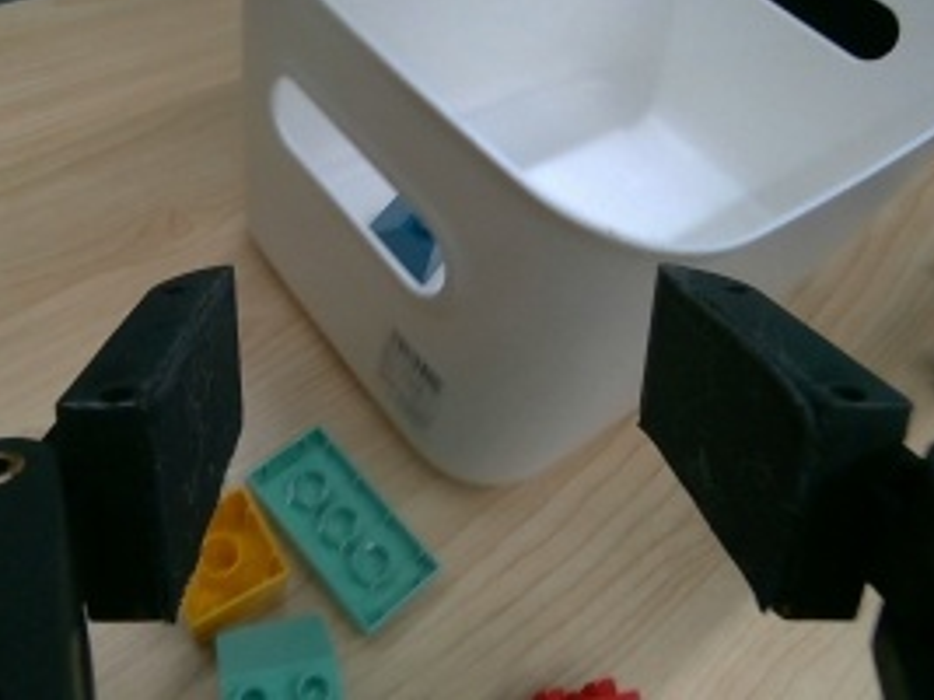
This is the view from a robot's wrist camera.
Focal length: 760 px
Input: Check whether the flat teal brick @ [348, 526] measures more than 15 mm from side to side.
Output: yes
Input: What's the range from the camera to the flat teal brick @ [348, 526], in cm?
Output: 25.1 cm
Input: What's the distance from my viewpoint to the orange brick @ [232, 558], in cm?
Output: 23.1 cm
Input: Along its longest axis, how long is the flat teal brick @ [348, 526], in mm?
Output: 64 mm
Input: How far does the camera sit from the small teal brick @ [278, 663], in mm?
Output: 207 mm
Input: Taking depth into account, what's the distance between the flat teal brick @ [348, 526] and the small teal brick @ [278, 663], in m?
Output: 0.053 m
